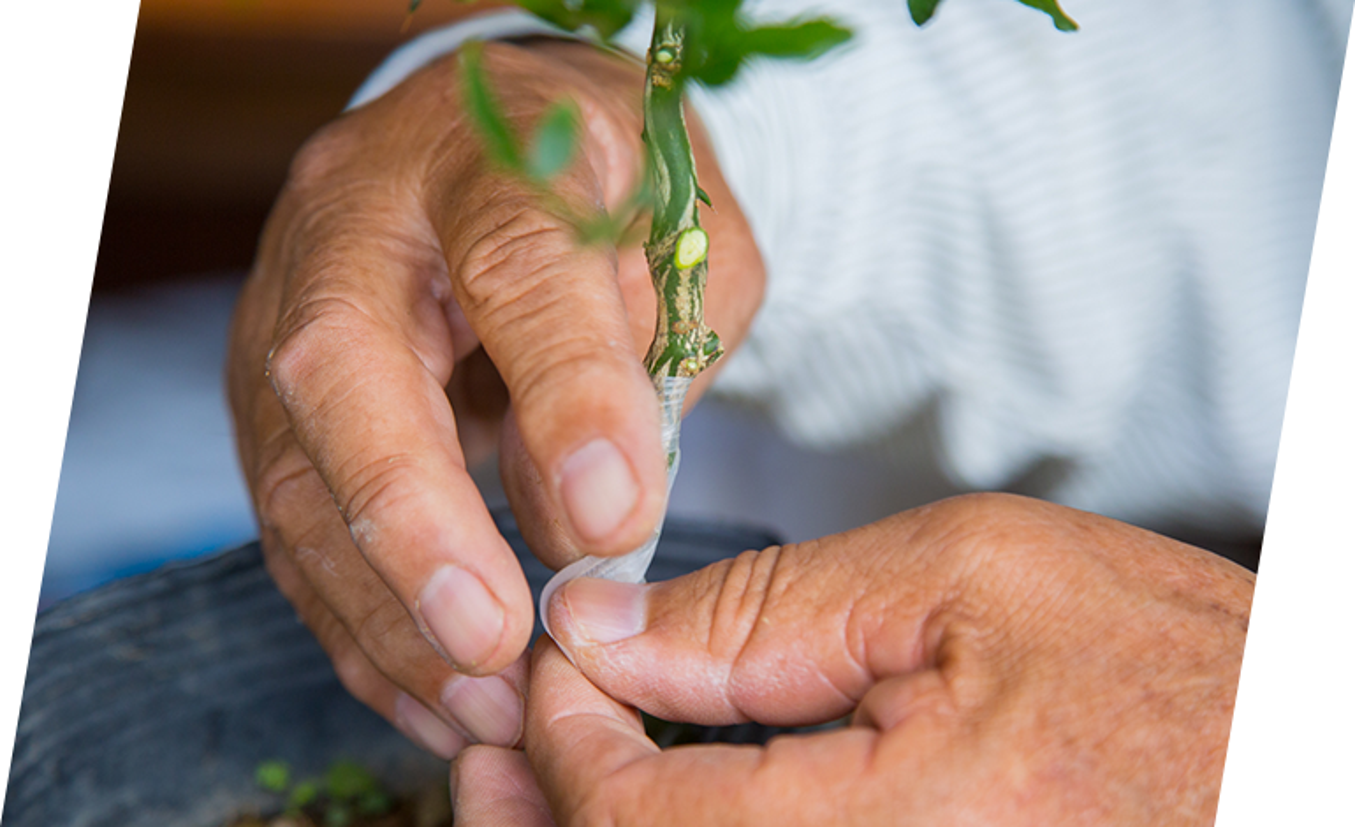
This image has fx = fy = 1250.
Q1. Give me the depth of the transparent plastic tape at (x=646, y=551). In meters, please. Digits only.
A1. 0.212

